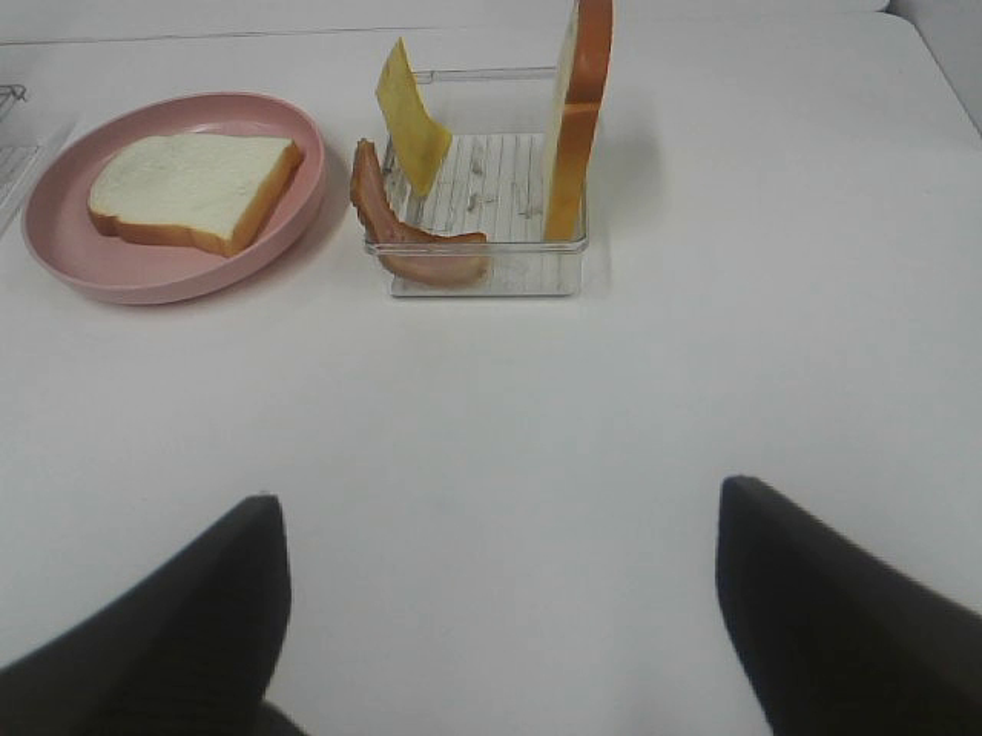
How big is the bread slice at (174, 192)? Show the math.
True size ≈ 12.7 cm
Opposite edges: (91, 188), (278, 197)
Apparent size = √((278 − 91)² + (197 − 188)²) = 187 px
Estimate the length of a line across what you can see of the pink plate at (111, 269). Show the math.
True size ≈ 19.6 cm
Opposite edges: (31, 248), (323, 150)
Apparent size = √((323 − 31)² + (248 − 150)²) = 308 px
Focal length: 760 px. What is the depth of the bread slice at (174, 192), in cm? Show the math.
Depth = focal length × true size / apparent size = 760 × 12.7 / 187 = 51.6 cm
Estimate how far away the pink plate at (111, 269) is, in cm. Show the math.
Depth = focal length × true size / apparent size = 760 × 19.6 / 308 = 48.4 cm
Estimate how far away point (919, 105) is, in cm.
57.4
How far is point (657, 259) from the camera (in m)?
0.49
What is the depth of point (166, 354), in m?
0.46
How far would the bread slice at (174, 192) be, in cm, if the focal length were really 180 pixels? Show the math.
Depth = focal length × true size / apparent size = 180 × 12.7 / 187 = 12.2 cm
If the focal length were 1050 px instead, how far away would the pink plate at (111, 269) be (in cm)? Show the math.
Depth = focal length × true size / apparent size = 1050 × 19.6 / 308 = 66.8 cm
